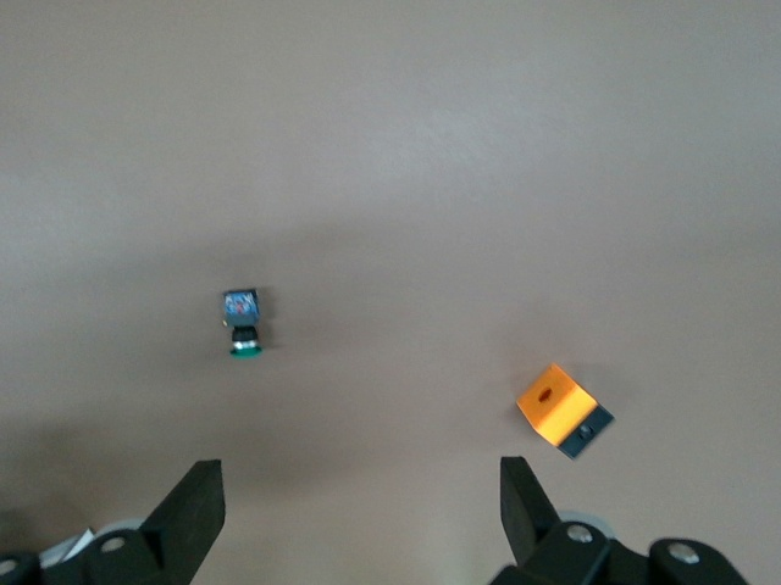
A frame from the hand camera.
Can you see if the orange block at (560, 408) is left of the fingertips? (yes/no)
no
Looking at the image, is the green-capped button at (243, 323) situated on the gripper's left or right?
To reach the green-capped button at (243, 323), the hand has to go left.
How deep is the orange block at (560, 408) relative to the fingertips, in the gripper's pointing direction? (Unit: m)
The remaining forward travel before the fingers are even with the orange block at (560, 408) is 0.358 metres.
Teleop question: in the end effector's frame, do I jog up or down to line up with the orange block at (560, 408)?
For pointing at the orange block at (560, 408), the required vertical shift in gripper coordinates is down.
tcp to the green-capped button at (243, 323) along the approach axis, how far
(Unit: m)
Along the gripper's pointing direction, the green-capped button at (243, 323) lies ahead of the fingertips by 0.381 metres.
